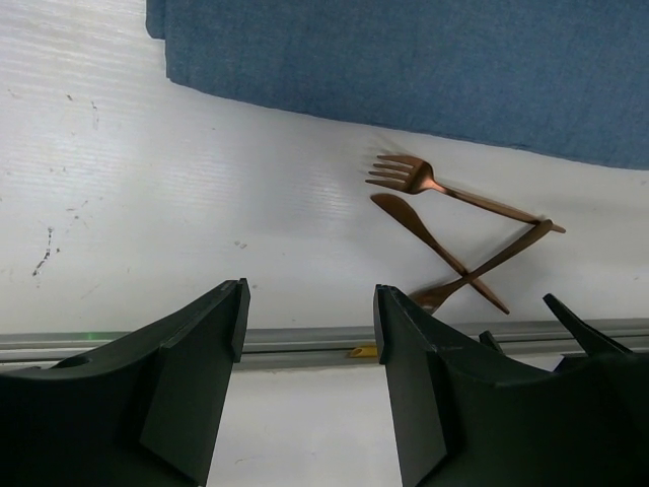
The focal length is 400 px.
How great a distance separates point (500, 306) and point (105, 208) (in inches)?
13.83

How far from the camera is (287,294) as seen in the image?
0.32 metres

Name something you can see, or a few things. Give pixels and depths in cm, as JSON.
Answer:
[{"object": "copper fork", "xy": [446, 191], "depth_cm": 29.8}, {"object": "silver rail", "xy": [304, 340], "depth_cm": 35.6}]

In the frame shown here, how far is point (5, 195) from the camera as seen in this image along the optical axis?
22.7 centimetres

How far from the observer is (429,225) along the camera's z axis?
1.035ft

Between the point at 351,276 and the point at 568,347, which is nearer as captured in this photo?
the point at 351,276

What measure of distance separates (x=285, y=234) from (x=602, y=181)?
0.27 m

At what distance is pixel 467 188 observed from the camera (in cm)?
30.4

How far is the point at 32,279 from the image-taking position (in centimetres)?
26.0

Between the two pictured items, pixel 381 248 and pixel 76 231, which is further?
pixel 381 248

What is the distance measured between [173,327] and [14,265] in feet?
0.73

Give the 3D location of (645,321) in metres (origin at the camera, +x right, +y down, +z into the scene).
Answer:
(0.394, 0.091, 0.484)

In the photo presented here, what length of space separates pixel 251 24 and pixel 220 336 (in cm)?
16.3

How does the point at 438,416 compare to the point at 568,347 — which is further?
the point at 568,347

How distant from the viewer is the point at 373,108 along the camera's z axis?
0.790 ft

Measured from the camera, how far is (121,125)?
8.71 inches

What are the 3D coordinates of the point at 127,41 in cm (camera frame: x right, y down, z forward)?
(-10.0, -10.5, 20.0)

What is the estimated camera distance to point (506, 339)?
0.43 metres
